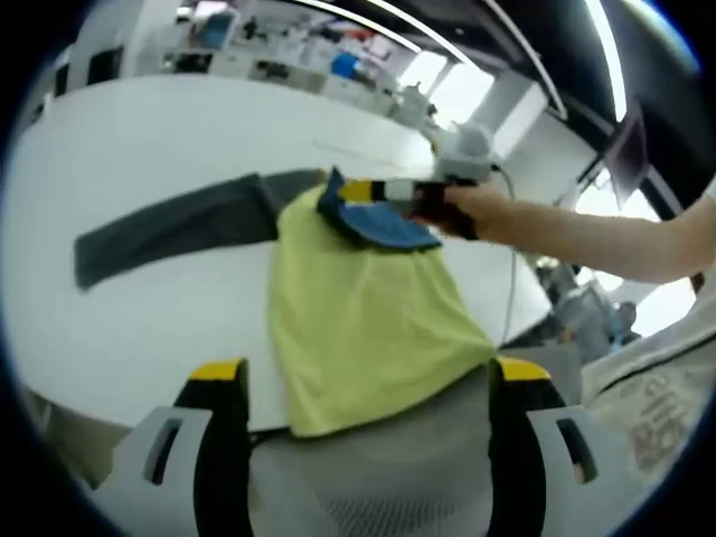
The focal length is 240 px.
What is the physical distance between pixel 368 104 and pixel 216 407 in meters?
2.71

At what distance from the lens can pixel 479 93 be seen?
353.3cm

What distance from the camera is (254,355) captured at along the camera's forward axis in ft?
0.66

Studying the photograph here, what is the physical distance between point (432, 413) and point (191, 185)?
18.47 inches

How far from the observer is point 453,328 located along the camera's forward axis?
0.34m

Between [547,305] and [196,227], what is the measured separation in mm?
948

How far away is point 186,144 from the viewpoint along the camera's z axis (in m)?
0.32

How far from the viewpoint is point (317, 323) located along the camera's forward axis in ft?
0.84

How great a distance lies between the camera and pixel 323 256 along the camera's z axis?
321 millimetres

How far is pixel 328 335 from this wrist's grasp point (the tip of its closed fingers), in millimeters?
139

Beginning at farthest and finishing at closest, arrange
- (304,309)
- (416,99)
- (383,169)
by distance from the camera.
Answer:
(416,99)
(383,169)
(304,309)

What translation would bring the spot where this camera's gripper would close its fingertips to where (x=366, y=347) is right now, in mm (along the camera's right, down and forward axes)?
(1, 48, 142)

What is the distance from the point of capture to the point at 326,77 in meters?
1.82

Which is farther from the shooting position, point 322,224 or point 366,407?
point 322,224

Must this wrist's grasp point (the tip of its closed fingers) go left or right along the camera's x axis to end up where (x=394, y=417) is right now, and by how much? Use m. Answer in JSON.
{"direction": "right", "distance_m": 0.033}

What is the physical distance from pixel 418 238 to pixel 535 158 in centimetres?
478.7

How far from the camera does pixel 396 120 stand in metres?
2.31

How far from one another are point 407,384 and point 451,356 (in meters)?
0.08

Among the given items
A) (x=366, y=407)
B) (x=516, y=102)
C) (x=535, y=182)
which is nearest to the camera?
(x=366, y=407)

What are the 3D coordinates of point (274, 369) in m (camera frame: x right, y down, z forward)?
(-0.091, 0.105, 0.204)

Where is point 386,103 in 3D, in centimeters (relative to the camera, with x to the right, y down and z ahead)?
(20.7, -174.2, 219.2)

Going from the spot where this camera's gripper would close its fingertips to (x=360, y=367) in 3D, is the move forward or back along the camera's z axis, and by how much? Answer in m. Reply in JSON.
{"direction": "forward", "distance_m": 0.123}

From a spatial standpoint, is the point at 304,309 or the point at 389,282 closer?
the point at 304,309

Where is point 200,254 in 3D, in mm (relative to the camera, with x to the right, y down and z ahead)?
(-197, -9, 232)

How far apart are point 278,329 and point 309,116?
2.287 feet

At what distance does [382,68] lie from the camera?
398.6cm

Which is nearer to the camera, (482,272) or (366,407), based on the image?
(366,407)
